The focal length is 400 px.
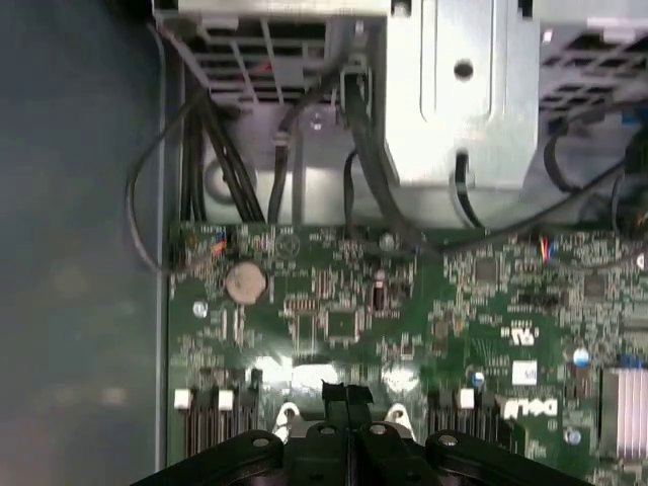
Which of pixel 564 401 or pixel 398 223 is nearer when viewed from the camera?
pixel 398 223

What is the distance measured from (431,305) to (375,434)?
0.11 meters

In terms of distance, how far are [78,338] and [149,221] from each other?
7.0cm

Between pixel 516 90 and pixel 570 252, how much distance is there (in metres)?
0.12

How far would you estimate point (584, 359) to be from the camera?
0.20 metres

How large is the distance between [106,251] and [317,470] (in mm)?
110

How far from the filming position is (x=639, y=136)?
16.0 centimetres

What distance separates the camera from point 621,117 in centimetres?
21.8

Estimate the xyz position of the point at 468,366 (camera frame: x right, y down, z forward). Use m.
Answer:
(0.076, 0.061, 0.209)

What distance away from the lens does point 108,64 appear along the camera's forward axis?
146 millimetres

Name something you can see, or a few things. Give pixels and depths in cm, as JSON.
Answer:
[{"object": "motherboard", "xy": [335, 314], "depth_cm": 20.7}]

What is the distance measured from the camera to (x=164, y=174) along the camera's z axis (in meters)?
0.20

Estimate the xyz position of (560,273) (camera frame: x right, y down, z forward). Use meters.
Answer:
(0.125, 0.013, 0.209)

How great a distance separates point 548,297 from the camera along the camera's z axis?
208mm

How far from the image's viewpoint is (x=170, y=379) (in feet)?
0.67

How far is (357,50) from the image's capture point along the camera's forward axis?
0.15 meters

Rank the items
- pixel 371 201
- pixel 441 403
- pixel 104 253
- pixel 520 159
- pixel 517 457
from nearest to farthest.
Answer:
pixel 517 457
pixel 520 159
pixel 104 253
pixel 441 403
pixel 371 201

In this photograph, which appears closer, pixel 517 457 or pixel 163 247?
pixel 517 457
